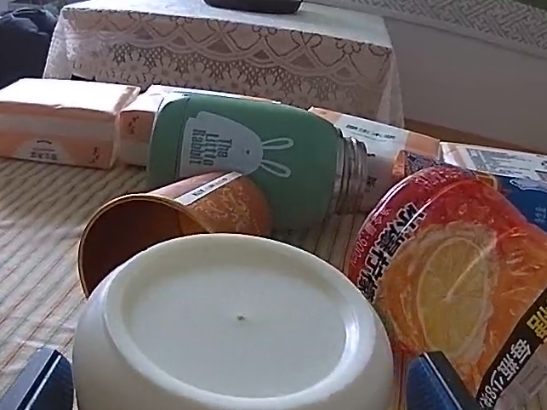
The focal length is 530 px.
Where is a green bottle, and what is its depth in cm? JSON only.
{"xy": [308, 169], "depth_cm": 29.1}
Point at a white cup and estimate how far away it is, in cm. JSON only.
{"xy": [232, 369], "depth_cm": 10.0}
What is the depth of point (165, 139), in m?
0.29
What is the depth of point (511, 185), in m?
0.28
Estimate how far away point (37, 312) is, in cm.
23.8
